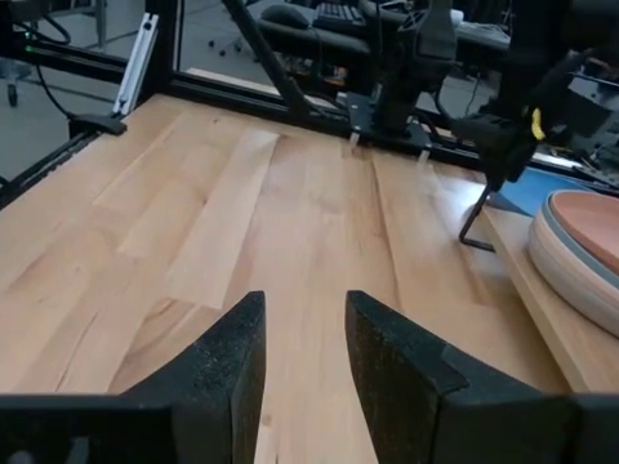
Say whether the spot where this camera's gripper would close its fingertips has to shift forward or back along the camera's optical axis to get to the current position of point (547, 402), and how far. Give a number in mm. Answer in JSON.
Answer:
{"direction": "back", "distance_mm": 65}

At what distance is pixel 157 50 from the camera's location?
57.7cm

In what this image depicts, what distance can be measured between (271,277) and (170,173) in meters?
0.178

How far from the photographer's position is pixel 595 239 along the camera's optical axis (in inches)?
12.41

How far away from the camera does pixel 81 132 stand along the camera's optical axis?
1.498 feet

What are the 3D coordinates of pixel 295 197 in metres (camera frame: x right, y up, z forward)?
(-0.016, 0.037, 0.454)

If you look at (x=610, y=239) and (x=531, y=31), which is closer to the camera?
(x=610, y=239)

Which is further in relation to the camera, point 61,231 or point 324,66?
point 324,66

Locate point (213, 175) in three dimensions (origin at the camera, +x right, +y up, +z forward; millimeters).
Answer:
(-105, 61, 449)

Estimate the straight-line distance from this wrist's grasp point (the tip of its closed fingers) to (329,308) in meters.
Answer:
0.216

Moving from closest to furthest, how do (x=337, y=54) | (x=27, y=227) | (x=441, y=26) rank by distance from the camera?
(x=27, y=227) < (x=441, y=26) < (x=337, y=54)

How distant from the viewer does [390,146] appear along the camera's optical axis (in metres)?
0.639

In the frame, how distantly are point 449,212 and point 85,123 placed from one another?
1.442ft

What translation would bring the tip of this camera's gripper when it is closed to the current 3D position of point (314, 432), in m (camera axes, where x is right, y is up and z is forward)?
(0.002, -0.092, 0.124)

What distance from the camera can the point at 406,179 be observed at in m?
0.569

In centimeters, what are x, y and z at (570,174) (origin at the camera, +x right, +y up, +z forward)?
(41.2, 9.1, 70.5)

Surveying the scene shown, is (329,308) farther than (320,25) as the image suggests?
No

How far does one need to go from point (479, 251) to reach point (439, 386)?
0.421 m

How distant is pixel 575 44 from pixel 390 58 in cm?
25.7

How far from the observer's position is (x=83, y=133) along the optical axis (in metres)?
0.452

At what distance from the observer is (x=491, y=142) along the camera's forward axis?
42.5 centimetres

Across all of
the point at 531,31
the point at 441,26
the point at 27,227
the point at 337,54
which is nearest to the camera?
the point at 27,227

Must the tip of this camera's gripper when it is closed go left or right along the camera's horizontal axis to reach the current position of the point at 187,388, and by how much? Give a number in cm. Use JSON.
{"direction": "left", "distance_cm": 1.8}

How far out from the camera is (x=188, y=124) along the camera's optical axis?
0.547m

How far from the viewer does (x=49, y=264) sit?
0.280 m

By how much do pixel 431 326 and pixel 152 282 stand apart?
214mm

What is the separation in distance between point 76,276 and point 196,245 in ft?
0.313
